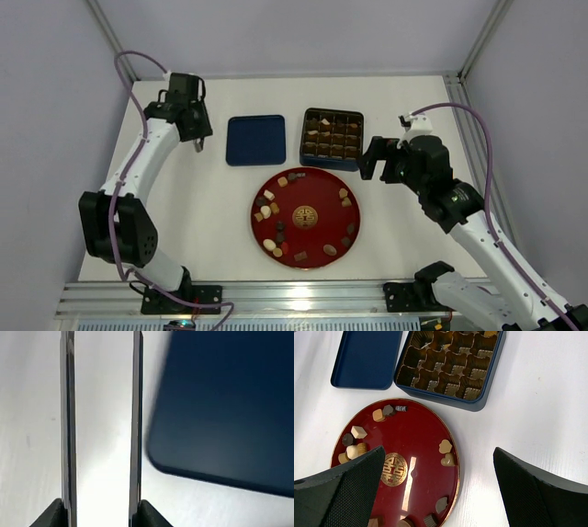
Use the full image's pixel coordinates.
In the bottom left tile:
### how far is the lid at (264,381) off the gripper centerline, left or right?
Right 14.3 centimeters.

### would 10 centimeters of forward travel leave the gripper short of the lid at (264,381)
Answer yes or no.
Yes.

